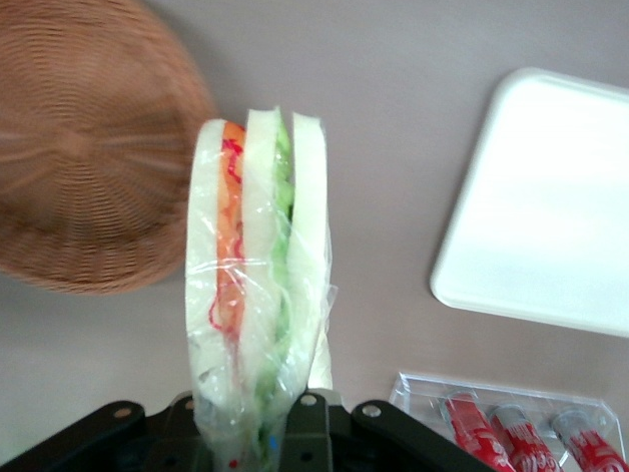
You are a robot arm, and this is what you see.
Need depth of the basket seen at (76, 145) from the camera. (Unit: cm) Its depth is about 38.5 centimetres.
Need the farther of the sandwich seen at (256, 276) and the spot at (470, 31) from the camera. The spot at (470, 31) is more distant.
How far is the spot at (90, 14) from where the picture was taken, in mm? I'd estimate 326 millimetres.
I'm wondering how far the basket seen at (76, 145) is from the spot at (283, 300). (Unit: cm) I get 37.2 centimetres.
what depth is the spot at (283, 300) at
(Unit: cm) That's 10.9 centimetres.
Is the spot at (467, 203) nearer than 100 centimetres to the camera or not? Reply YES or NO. YES
